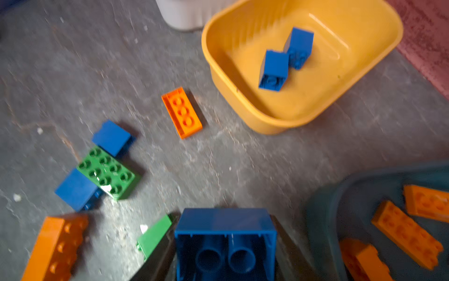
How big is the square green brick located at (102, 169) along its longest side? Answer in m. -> 0.066 metres
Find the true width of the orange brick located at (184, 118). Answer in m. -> 0.032 metres
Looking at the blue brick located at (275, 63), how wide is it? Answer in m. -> 0.036 metres
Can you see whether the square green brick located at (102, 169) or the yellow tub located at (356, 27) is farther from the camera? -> the yellow tub
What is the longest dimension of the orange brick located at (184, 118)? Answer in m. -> 0.067 metres
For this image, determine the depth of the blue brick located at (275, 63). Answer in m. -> 0.213 metres
